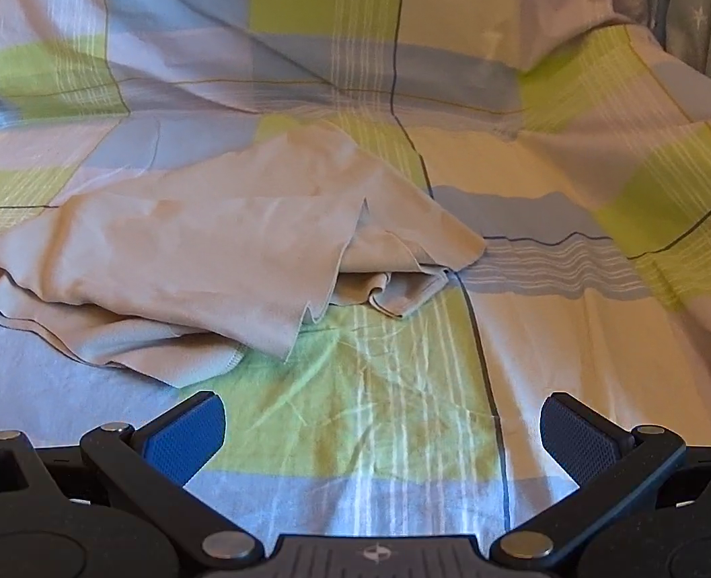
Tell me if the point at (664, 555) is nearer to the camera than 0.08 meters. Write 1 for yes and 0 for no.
1
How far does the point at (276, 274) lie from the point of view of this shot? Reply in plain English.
Looks like 0.316 meters.
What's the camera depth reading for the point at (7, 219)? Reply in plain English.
That's 0.363 meters.
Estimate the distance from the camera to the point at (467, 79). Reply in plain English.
I'd estimate 0.585 meters.
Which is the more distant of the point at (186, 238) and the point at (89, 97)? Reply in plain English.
That would be the point at (89, 97).
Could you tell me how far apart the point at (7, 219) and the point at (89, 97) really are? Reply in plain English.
I'd say 0.226 meters.
